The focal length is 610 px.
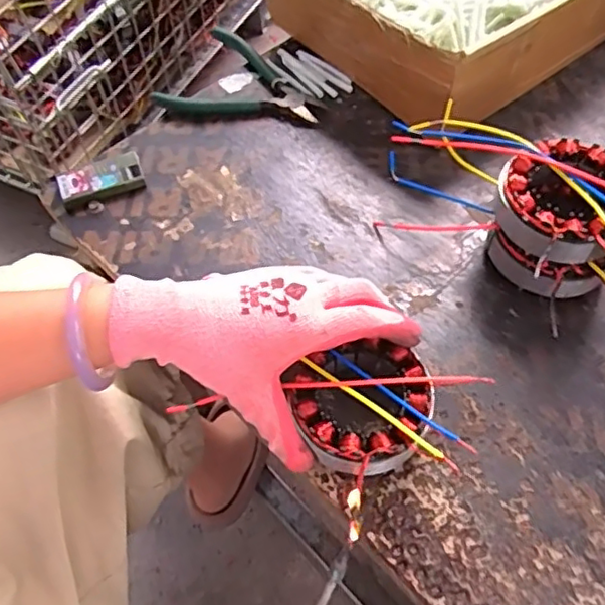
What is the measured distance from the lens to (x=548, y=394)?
403mm

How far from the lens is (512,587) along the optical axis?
34.3 cm

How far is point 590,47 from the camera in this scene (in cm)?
56.8

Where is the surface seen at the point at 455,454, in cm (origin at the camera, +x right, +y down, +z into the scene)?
(9.7, 9.6, 38.7)

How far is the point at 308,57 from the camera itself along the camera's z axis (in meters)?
0.57

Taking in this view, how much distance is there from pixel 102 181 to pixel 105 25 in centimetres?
61.2

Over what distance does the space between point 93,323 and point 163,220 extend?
16.1 centimetres

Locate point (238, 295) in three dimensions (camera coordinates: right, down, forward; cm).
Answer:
(-3.7, -0.4, 35.2)

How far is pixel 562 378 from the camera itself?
408mm

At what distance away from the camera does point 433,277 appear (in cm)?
45.2

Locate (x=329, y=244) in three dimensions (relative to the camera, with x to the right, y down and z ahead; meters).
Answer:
(0.020, -0.044, 0.470)

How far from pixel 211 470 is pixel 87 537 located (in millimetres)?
290

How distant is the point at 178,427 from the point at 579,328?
35.1cm

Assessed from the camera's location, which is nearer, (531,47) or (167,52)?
(531,47)

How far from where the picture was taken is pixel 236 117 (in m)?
0.54

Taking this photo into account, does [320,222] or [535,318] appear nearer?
[535,318]

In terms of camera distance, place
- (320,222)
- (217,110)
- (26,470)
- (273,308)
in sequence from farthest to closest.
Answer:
(217,110) → (320,222) → (26,470) → (273,308)

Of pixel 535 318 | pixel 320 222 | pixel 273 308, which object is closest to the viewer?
pixel 273 308

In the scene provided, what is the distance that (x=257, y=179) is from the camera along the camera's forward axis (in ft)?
1.67

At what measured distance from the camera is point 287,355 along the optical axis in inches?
13.69

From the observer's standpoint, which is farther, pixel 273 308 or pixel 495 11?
pixel 495 11

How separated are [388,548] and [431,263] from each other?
20.5 centimetres

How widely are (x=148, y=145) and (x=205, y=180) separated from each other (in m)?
0.07
